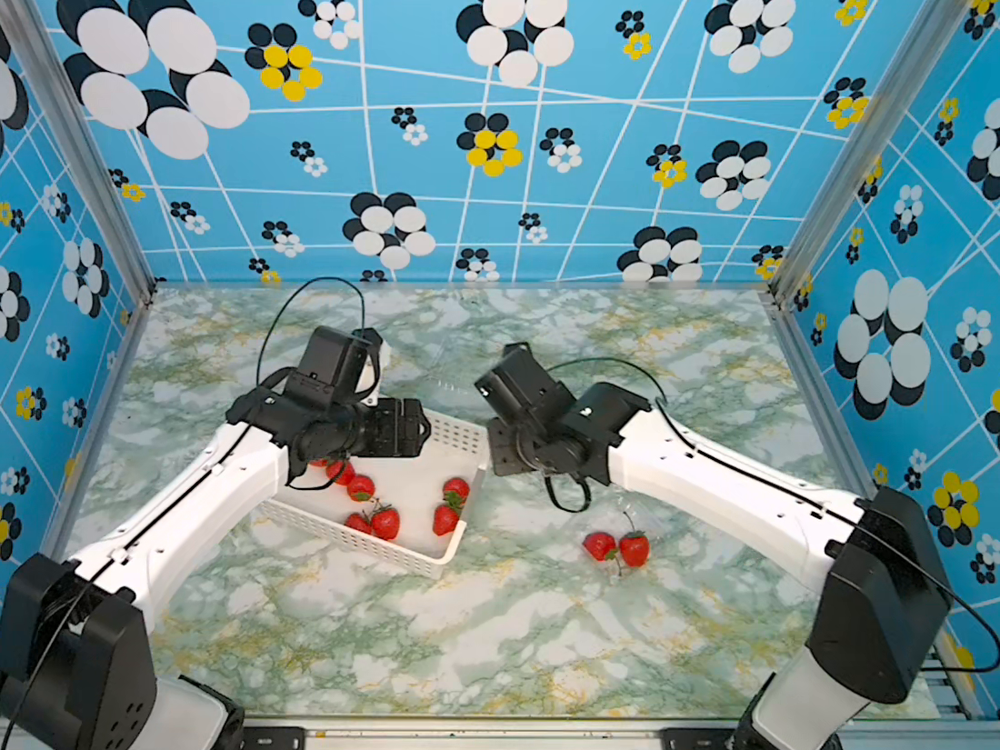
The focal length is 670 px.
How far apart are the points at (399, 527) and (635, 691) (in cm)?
35.2
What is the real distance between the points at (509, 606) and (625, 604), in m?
0.150
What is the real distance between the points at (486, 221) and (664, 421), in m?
0.676
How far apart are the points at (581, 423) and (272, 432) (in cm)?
26.9
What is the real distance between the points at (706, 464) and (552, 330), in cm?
65.1
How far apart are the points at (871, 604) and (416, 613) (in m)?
0.554
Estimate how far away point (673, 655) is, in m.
0.829
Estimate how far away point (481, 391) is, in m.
0.676
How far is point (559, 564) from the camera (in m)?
0.904
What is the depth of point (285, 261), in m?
1.229
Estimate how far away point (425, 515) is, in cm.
94.2
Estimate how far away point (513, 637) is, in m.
0.846
